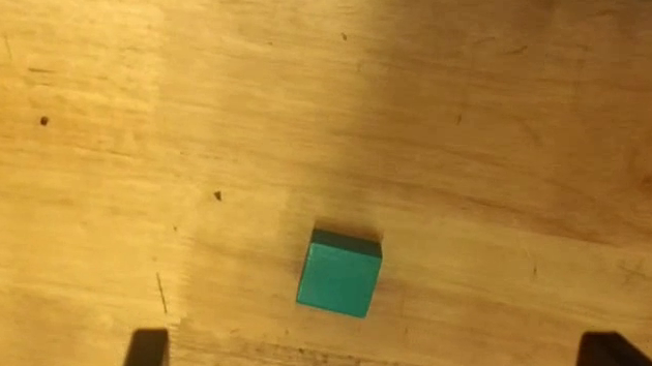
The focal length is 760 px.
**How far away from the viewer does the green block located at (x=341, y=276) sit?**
35.4 cm.

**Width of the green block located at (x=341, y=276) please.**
3.4 cm.

